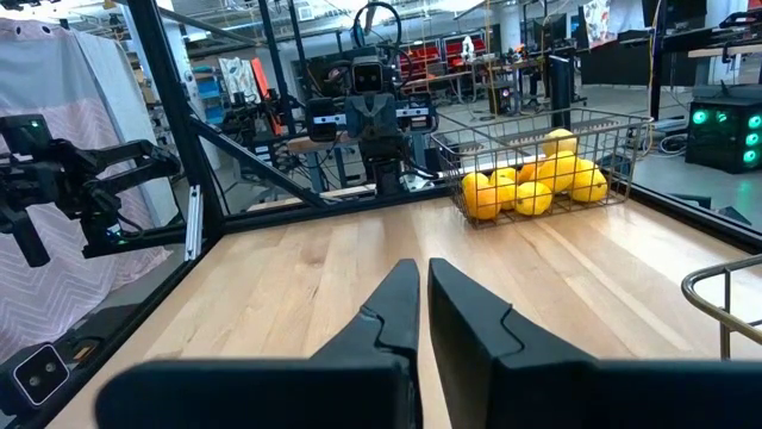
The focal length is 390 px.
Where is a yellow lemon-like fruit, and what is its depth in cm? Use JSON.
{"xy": [532, 201], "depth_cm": 57.6}
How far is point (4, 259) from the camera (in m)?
2.055
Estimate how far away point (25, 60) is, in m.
2.334
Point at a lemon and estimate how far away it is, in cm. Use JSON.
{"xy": [556, 171], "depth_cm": 59.9}
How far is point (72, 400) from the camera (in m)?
0.373
